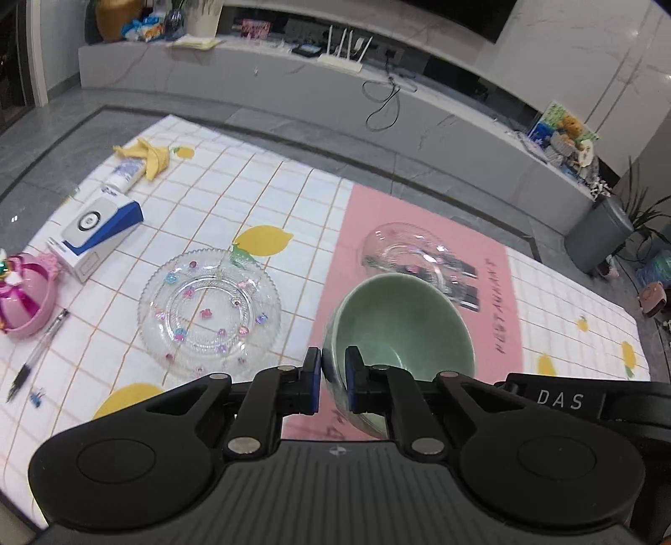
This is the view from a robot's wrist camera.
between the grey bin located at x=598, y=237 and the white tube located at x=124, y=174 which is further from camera grey bin
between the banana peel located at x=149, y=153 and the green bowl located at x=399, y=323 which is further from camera banana peel
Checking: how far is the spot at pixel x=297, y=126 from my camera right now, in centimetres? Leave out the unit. 126.9
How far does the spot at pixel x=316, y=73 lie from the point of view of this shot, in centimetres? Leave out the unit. 110.0
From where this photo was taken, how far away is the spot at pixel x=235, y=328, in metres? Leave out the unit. 0.293
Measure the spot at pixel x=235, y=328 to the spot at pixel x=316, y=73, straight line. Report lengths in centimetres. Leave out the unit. 121.5
